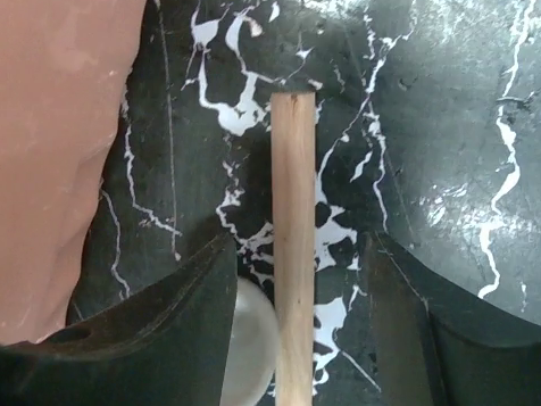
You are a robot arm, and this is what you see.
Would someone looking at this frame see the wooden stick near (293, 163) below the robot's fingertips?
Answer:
No.
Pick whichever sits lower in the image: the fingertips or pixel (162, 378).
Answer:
Pixel (162, 378).
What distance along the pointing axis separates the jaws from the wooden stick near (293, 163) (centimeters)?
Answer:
About 2.2 centimeters.
